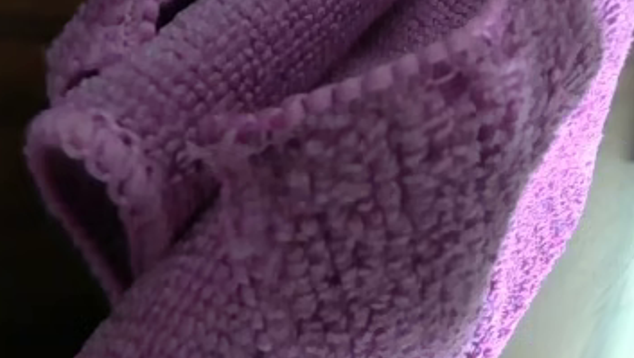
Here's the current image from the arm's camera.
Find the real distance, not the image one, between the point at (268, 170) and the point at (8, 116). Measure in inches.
1.4in.

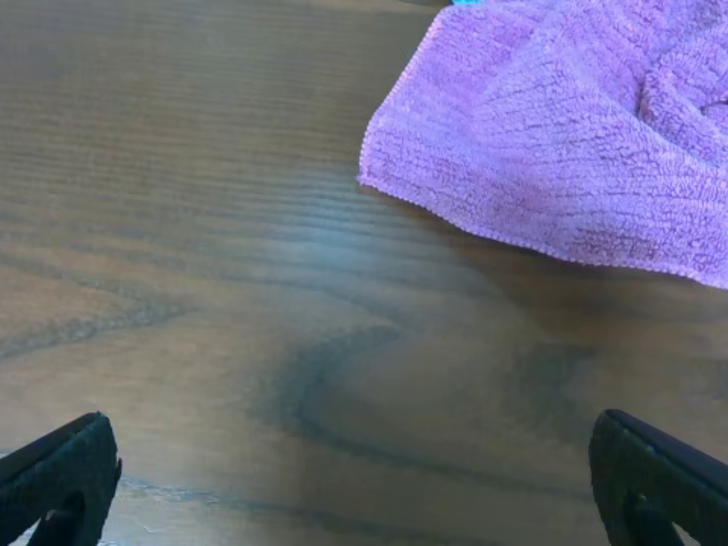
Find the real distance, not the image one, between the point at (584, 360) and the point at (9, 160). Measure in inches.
9.9in.

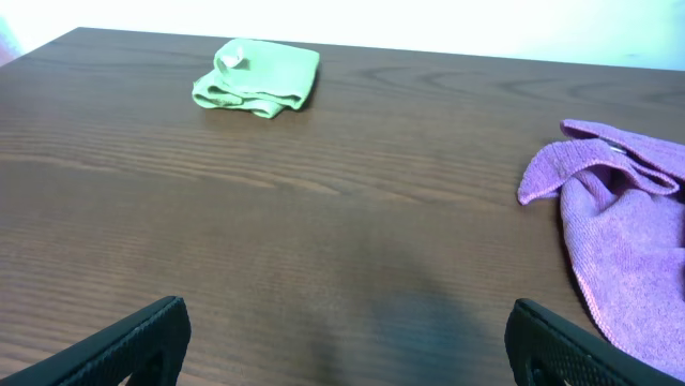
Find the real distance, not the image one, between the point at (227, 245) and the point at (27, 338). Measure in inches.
5.3in.

